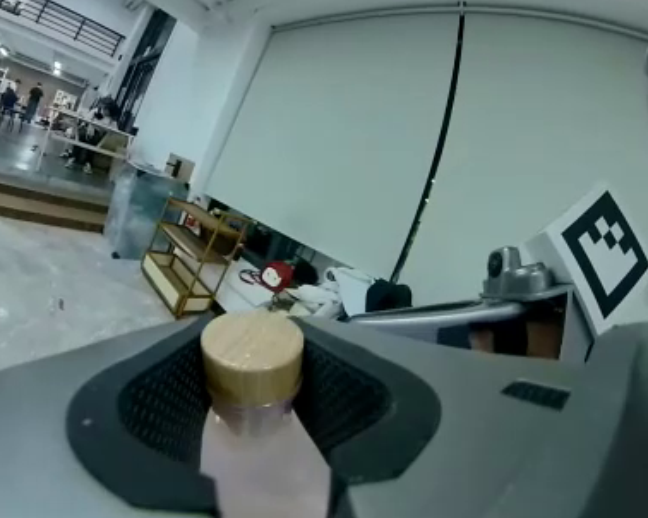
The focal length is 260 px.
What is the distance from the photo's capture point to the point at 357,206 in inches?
62.82

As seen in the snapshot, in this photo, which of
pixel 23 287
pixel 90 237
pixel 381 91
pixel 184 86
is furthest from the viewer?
pixel 184 86

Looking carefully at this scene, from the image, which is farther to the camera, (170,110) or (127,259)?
(170,110)

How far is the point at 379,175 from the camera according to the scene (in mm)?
1525

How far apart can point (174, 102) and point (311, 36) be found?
1.75 metres

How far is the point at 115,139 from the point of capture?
2415 mm

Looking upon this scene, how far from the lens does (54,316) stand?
2.884ft

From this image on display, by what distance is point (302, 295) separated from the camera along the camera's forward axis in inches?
56.30

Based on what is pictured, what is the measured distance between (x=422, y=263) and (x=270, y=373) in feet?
4.84

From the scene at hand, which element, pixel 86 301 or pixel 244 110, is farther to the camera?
pixel 244 110

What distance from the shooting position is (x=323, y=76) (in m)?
1.64

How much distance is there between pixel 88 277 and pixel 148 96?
2.88 m

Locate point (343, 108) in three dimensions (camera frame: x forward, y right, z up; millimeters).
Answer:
(1587, 178, 985)

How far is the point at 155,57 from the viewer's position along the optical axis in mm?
2873

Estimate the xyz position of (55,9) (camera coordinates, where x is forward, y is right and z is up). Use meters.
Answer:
(1.494, -4.432, 4.195)

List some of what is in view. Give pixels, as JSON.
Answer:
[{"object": "bottle", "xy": [268, 484]}]

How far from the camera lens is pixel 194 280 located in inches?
57.82

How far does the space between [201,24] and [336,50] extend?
1.97m
